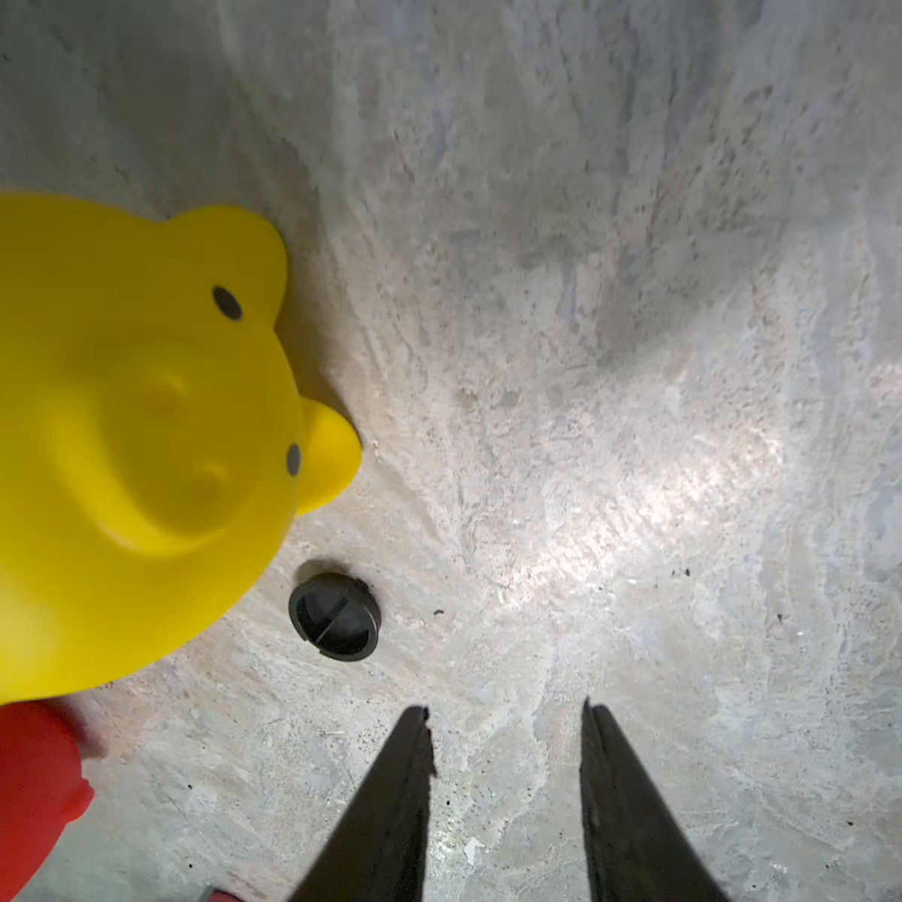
the loose black plug at pixel (x=335, y=615) how wide
Roughly is fine.
approximately 4 cm
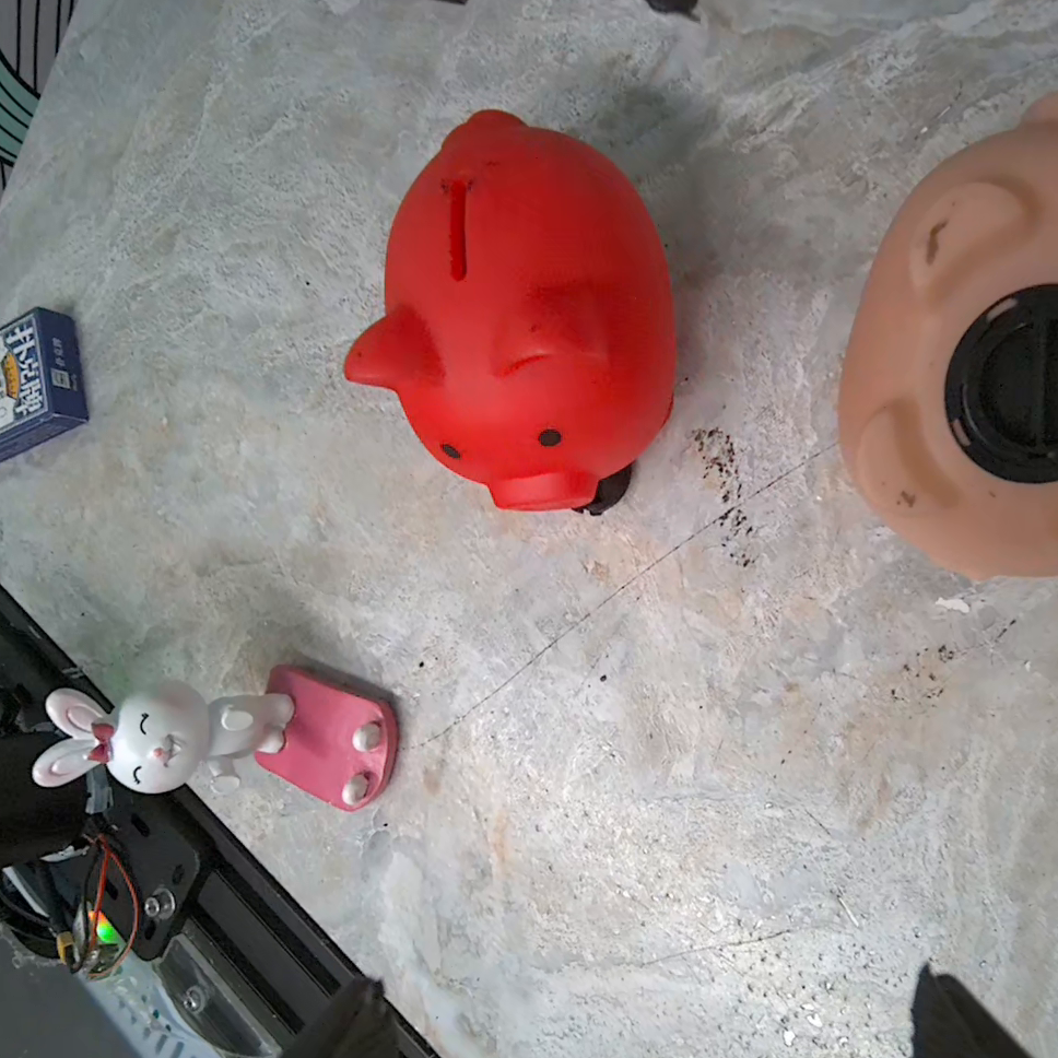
the red piggy bank at pixel (x=528, y=303) how wide
Roughly is fine.
approximately 11 cm
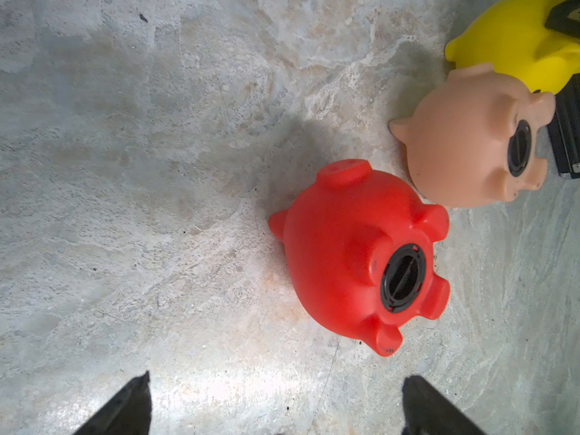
the red pig at pixel (x=338, y=252) how wide
Roughly is fine.
approximately 12 cm
